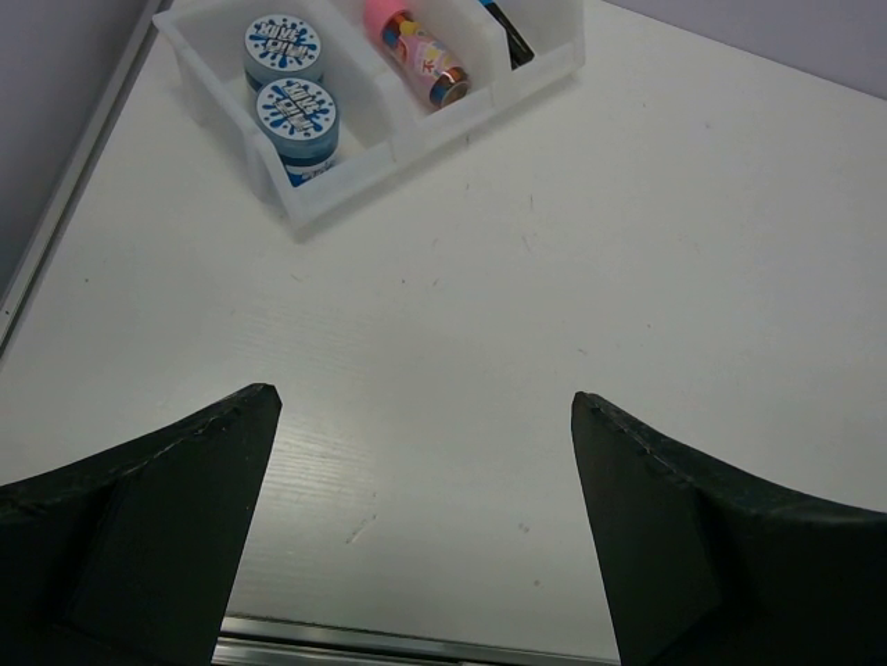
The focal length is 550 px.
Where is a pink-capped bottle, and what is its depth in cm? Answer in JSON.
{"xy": [435, 75], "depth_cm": 49.0}
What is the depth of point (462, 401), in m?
0.441
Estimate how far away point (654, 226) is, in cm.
54.9
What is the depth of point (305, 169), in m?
0.428
